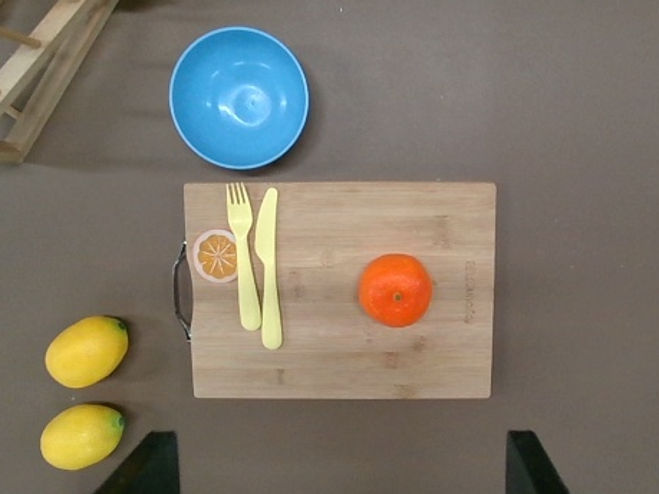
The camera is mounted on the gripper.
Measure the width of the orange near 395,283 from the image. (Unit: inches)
2.8 inches

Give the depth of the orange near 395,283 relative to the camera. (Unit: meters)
0.539 meters

